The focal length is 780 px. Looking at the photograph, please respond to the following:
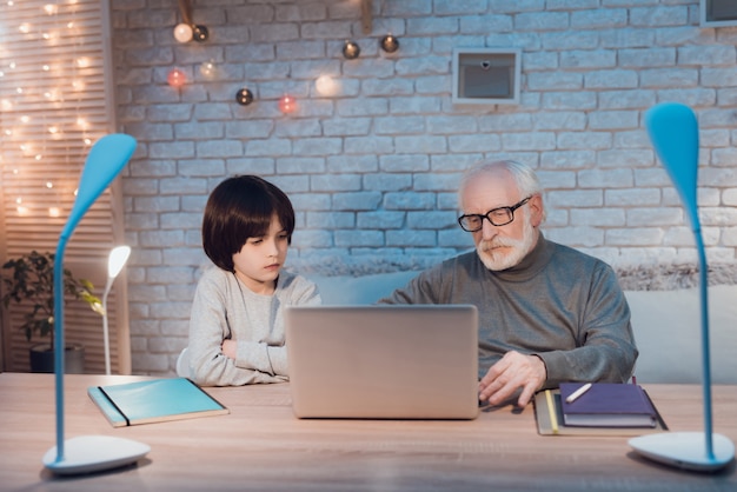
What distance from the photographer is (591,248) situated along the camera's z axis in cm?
305

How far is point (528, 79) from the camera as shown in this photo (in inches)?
119

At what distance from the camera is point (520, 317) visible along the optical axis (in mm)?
2078

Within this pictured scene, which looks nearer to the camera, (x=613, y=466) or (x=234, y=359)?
(x=613, y=466)

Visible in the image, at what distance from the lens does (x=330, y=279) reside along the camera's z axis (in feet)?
9.82

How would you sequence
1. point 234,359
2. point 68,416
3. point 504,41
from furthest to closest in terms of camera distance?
point 504,41 > point 234,359 > point 68,416

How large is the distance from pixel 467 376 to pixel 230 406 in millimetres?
491

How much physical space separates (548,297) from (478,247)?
22cm

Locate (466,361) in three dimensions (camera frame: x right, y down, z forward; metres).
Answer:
(0.17, 0.20, 1.33)

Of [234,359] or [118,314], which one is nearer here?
[234,359]

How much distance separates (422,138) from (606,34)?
80cm

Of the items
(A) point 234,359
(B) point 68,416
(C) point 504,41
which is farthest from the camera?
(C) point 504,41

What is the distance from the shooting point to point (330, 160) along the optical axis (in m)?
3.18

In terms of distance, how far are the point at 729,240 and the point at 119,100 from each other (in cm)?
252

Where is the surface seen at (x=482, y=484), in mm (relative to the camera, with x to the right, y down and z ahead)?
(164, 343, 1126)

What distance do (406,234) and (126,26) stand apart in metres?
1.46

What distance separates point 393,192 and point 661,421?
6.22 feet

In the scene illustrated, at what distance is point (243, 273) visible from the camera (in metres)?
1.98

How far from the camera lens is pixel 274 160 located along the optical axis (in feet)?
10.6

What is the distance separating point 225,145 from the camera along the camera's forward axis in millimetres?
3246

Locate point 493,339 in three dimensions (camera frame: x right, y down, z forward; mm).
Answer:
(333, 249, 2076)

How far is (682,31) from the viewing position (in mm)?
2928

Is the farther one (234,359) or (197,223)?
(197,223)
